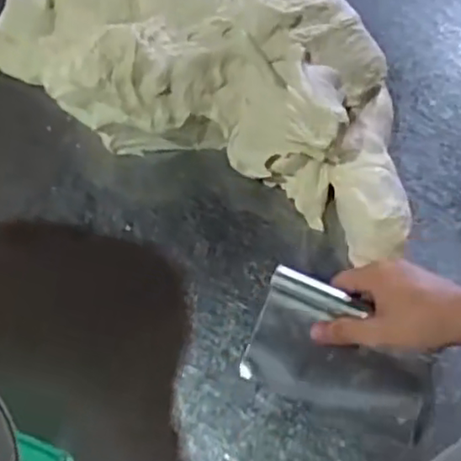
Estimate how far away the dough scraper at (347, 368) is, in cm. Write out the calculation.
Opposite edges: (255, 323), (431, 394)
Real size ≈ 16.0 cm
Apparent size = √((431 - 255)² + (394 - 323)²) = 190 px
Focal length ≈ 620 px
Distance from the camera = focal length × real size / apparent size = 620 × 16.0 / 190 = 52.2 cm
